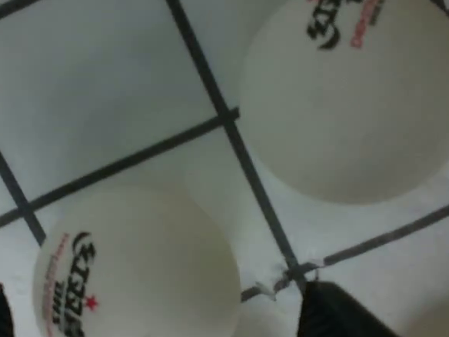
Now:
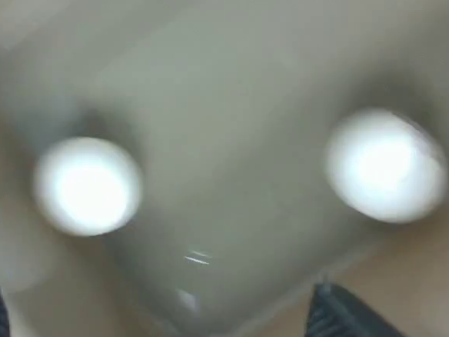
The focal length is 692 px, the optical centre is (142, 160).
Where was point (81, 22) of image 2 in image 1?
out of view
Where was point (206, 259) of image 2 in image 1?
out of view
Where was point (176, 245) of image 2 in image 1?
out of view
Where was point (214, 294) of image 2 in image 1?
out of view
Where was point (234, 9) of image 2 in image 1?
out of view
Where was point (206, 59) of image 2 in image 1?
out of view
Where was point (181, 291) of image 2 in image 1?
out of view
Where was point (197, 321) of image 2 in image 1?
out of view
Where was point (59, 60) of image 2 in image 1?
out of view
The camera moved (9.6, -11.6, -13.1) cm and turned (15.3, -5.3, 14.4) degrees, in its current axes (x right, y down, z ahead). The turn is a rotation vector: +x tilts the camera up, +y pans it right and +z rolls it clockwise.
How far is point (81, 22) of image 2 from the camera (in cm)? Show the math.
Match in image 1: out of view, so can't triangulate
Depth by eye: about 26.7 cm
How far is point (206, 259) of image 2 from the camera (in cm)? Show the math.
Match in image 1: out of view, so can't triangulate
Depth by eye: about 27.0 cm
